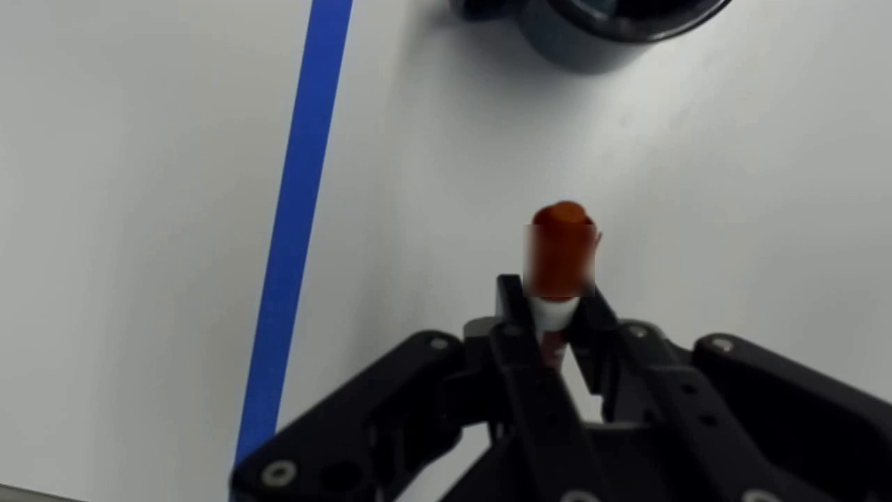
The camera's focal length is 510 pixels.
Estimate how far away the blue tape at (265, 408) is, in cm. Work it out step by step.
True size ~ 2.3 cm
Edges: (273, 227), (309, 233)
Size in the image = sqrt((309 - 273)**2 + (233 - 227)**2) = 36 px
Depth = focal length * true size / size in the image = 510 * 2.3 / 36 = 32.6 cm
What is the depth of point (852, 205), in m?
0.308
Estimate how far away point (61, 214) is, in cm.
32.4
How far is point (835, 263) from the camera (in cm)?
31.3
